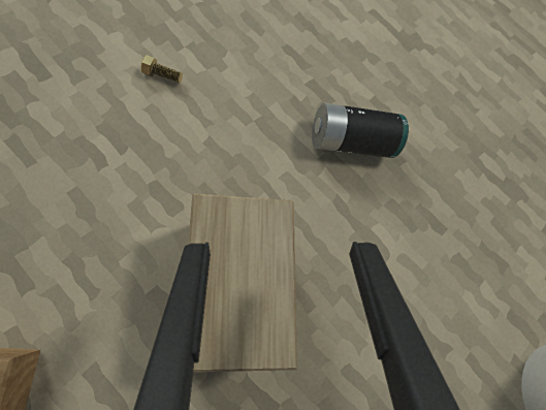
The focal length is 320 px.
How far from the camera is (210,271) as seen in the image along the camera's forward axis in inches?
5.65

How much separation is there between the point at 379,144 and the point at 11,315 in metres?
0.250

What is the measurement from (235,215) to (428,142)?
0.200 meters

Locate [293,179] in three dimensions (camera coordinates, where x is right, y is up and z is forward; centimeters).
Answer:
(1.5, 1.9, 23.7)

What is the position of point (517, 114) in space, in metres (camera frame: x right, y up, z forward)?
(0.227, 0.084, 0.308)

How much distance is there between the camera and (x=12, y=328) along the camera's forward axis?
17.3 centimetres

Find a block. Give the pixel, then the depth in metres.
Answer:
(247, 283), 0.146 metres

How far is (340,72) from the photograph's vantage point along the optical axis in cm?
27.6

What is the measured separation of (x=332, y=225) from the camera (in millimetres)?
234

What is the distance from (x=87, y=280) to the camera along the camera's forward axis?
0.188m

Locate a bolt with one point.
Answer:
(158, 69)

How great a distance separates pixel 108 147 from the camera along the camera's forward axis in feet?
0.700

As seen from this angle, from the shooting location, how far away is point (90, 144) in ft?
0.693

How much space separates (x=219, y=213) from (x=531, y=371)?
241mm

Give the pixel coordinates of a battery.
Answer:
(359, 130)

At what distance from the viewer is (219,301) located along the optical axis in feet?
0.462
